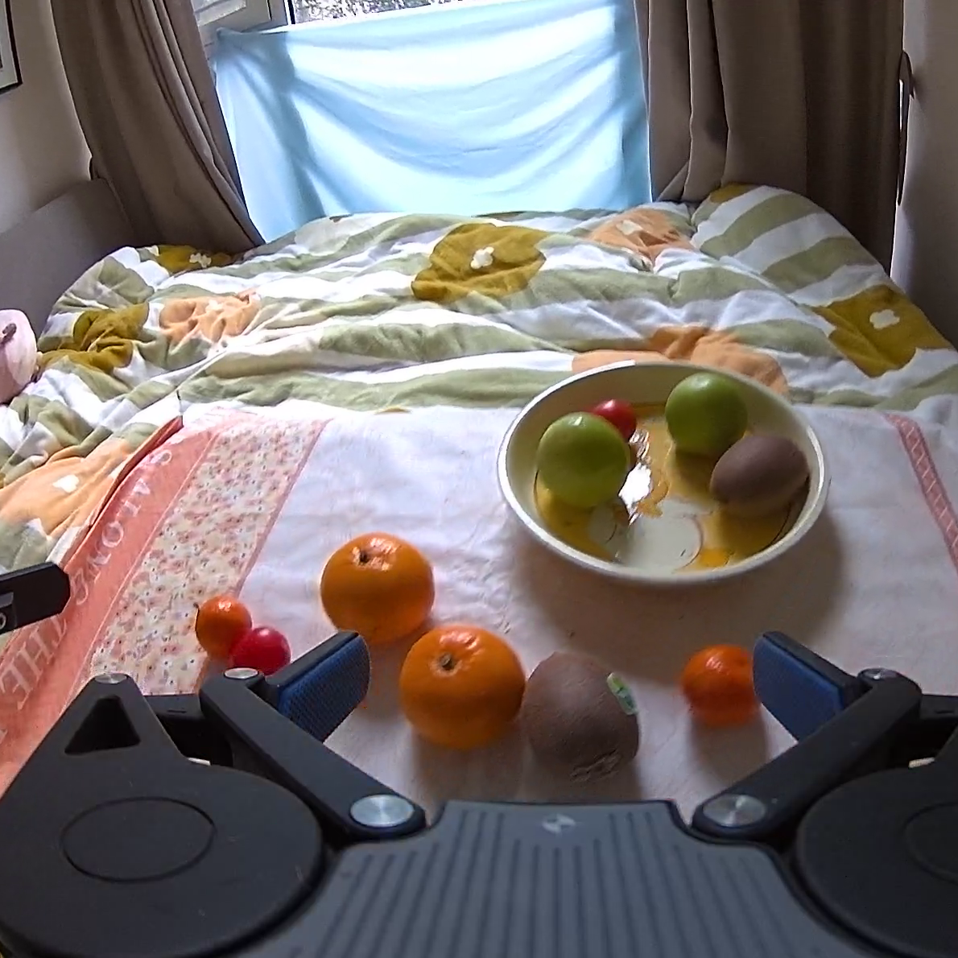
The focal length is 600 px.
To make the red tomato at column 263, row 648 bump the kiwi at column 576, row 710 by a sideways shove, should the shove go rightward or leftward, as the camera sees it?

rightward

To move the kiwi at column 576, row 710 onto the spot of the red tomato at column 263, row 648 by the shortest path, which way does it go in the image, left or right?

left

